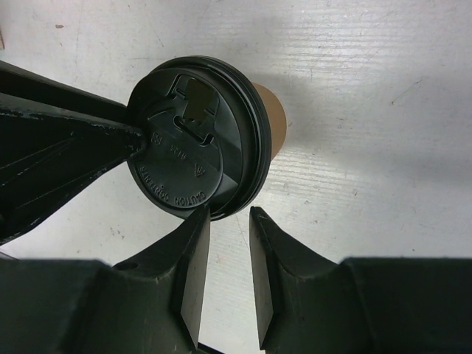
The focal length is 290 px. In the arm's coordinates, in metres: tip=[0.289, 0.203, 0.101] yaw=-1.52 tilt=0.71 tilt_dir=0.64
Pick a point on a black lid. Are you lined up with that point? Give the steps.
Black lid: pixel (200, 113)
Spot straight below the gripper: (231, 210)
Gap right in the image ~ -0.014 m
Gap up in the image ~ 0.050 m
Image right, in the arm's axes = (cos(yaw), sin(yaw)) = (cos(-1.52), sin(-1.52)) = (0.051, -0.999)
Image up, in the arm's axes = (-sin(yaw), cos(yaw)) = (0.999, 0.051)
Move = gap right * image right + gap up * image up = -0.014 * (0.051, -0.999) + 0.050 * (0.999, 0.051) = (0.049, 0.017) m
New position = tip + move = (0.289, 0.203) + (0.049, 0.017) = (0.338, 0.220) m
Distance to move = sqrt(0.049**2 + 0.017**2) = 0.052 m
Lined up (within 0.02 m)? 0.052 >= 0.02, so no
